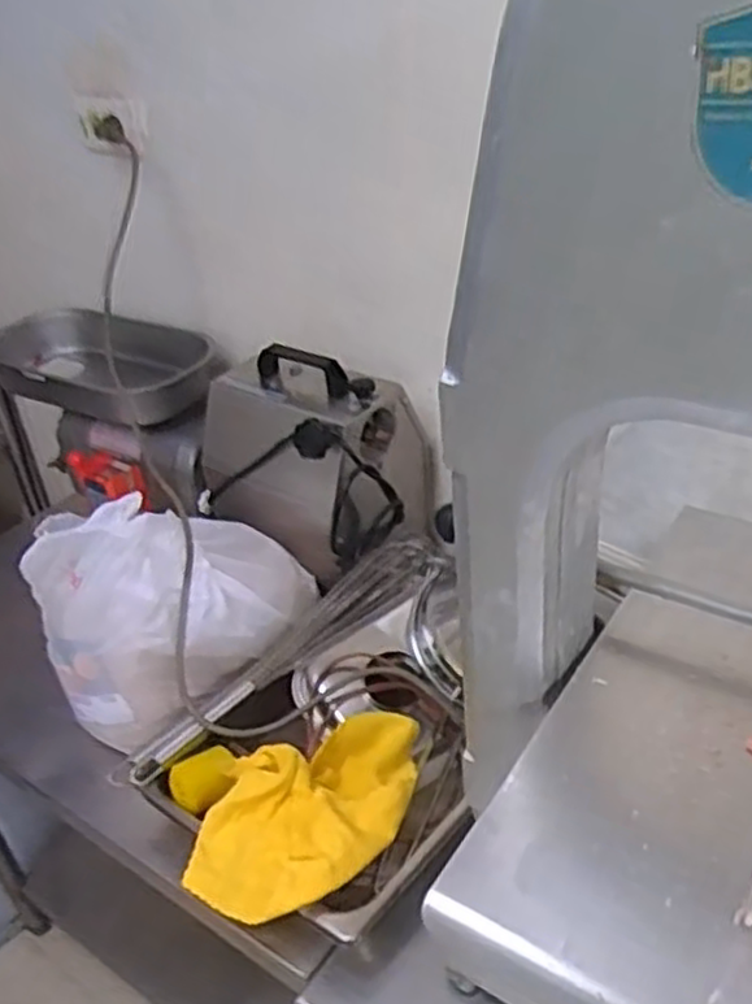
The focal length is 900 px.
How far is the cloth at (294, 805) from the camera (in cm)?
90.2
